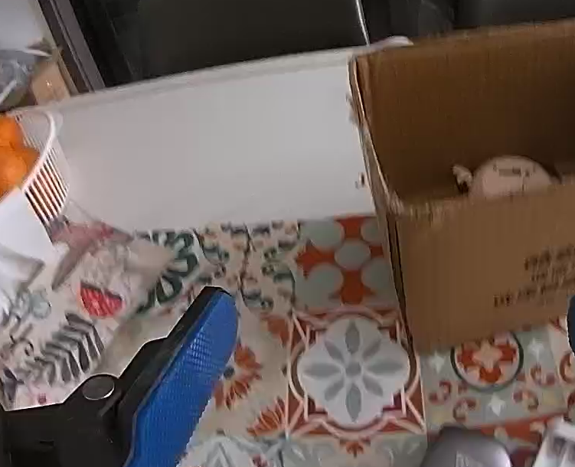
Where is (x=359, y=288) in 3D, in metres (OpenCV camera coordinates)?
(0.055, 0.043, 0.363)

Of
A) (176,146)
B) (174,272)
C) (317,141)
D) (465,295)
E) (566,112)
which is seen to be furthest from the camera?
(176,146)

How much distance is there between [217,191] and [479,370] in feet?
0.996

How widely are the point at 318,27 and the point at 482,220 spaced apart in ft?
1.701

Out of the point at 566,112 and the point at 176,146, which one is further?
the point at 176,146

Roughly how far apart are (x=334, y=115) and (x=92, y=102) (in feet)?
1.383

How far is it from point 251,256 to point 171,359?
0.317 meters

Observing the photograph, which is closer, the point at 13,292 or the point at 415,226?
the point at 415,226

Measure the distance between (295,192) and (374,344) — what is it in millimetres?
176

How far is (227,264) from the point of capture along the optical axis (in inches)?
16.30

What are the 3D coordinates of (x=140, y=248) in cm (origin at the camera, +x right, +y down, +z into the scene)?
(-13.0, 1.6, 40.2)

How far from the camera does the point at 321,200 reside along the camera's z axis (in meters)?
0.434

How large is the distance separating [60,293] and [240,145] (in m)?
0.260

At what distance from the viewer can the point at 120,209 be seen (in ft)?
1.648

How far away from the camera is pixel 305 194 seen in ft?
1.458

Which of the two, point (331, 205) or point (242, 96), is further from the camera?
point (242, 96)

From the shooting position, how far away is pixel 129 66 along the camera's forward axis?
5.757ft

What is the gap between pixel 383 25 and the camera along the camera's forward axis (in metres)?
2.072

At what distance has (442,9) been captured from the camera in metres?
1.519

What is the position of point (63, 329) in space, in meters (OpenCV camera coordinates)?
(-0.182, 0.080, 0.344)

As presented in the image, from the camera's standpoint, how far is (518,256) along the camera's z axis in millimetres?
225

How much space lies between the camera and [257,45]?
0.665 m

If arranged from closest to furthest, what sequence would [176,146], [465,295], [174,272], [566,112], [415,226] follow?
[415,226] < [465,295] < [566,112] < [174,272] < [176,146]
